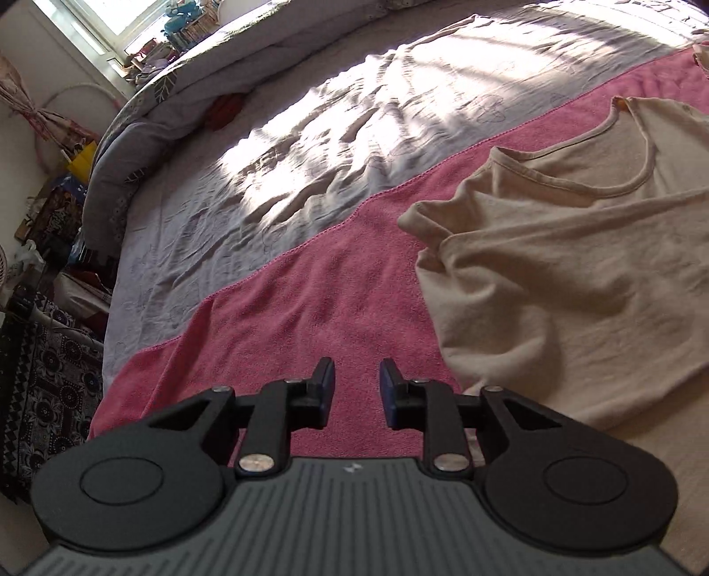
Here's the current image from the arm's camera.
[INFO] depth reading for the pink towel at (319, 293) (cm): 25.0
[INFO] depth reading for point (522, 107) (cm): 27.2
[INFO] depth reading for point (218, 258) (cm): 34.0
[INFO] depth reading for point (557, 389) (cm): 13.6
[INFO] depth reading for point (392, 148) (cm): 31.2
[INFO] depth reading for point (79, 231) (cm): 116.0
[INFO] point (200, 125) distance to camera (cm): 61.4
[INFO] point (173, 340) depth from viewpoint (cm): 30.9
